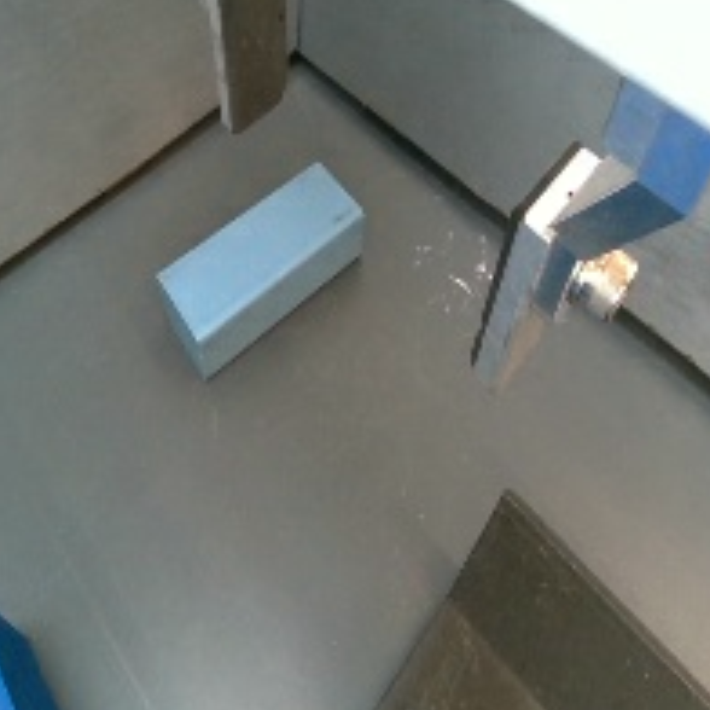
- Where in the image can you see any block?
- column 259, row 266
